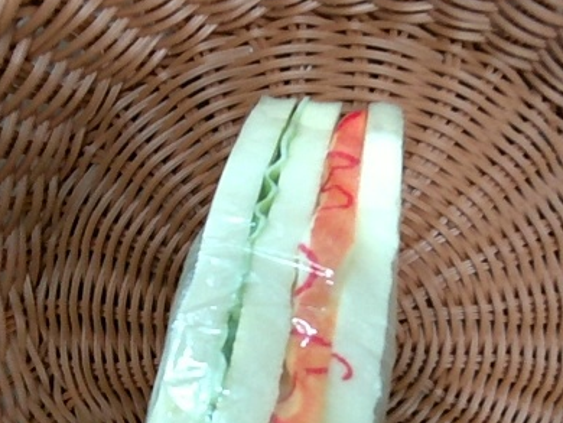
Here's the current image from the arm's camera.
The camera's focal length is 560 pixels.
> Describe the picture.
A layered sandwich in clear plastic wrap sits in a brown woven wicker basket.
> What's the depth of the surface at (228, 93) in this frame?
200 millimetres
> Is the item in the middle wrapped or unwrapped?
It is wrapped in clear plastic.
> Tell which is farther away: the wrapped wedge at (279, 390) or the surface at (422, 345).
The surface at (422, 345)
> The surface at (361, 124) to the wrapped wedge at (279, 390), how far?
86 millimetres
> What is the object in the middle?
It is a sandwich with green and orange-red filling layers.
